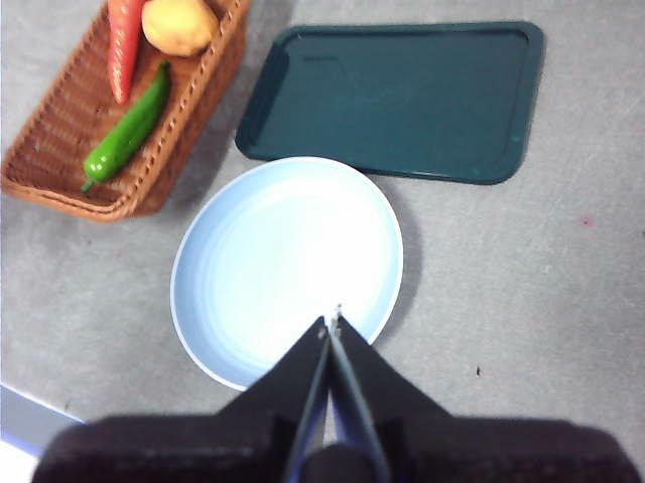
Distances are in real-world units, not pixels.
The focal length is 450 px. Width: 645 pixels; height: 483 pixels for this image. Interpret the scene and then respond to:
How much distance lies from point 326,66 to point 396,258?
8.89 inches

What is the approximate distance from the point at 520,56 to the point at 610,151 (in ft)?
0.38

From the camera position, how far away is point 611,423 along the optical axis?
28.0cm

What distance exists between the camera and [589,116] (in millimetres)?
361

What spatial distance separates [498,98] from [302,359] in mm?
355

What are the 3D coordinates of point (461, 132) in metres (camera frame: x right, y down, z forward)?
(0.110, -0.091, 0.385)

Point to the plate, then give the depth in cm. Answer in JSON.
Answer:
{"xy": [286, 267], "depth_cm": 38.9}

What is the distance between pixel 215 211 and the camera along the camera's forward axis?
417 mm

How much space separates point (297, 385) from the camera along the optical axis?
89mm

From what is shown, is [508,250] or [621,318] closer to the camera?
[621,318]

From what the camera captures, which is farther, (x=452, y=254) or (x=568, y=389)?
(x=452, y=254)

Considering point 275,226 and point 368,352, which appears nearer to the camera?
point 368,352

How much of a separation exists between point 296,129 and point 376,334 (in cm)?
21.8

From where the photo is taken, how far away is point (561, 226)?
33.5cm

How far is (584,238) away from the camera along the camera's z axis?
0.33m

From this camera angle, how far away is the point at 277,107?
45.9 cm

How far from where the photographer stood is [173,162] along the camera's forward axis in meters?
0.44

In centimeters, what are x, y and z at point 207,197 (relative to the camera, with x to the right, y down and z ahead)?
(-12.1, -4.2, 44.6)
